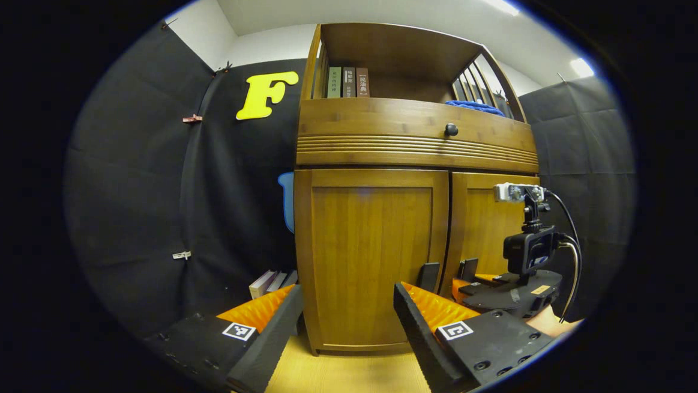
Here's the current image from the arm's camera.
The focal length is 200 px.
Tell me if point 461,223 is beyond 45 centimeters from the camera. Nope.
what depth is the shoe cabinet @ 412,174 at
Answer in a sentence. Looking through the camera, the shoe cabinet @ 412,174 is about 32.6 centimeters away.
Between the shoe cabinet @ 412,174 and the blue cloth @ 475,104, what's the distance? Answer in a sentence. From the shoe cabinet @ 412,174 to the blue cloth @ 475,104 it is 35.9 centimeters.
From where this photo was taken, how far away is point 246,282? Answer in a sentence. The depth at point 246,282 is 76.8 centimeters.
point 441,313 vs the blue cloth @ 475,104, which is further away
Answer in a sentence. Of the pair point 441,313 and the blue cloth @ 475,104, the one farther out is the blue cloth @ 475,104.
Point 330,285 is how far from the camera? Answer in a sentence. The camera sees point 330,285 at a depth of 33.7 centimeters.
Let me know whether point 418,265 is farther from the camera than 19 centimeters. Yep.
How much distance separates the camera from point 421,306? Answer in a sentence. Relative to the camera, point 421,306 sits at a depth of 10.3 centimeters.
